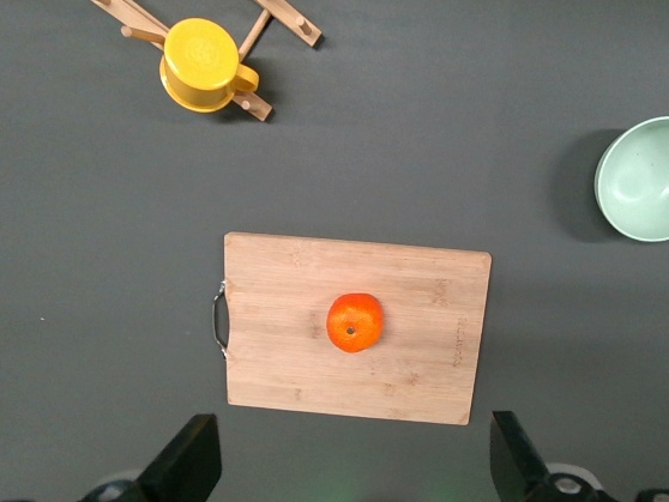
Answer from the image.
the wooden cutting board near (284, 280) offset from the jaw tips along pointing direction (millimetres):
431
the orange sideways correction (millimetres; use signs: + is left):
28
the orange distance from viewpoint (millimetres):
543
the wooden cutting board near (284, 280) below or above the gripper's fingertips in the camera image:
above
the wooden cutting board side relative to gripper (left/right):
left
